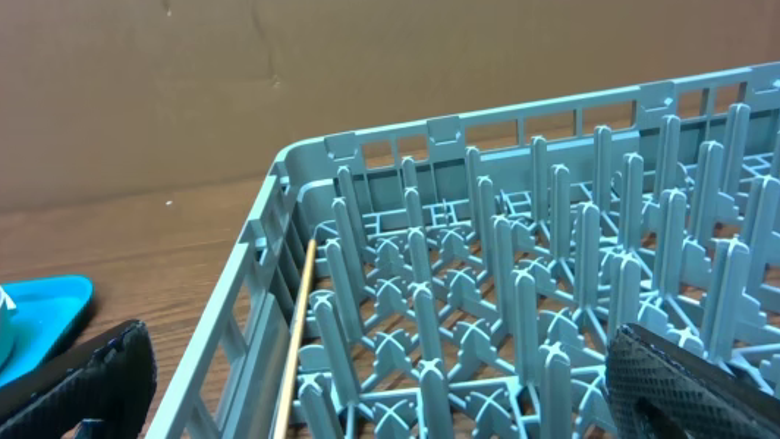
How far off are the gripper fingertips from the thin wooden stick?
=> 22.8 cm
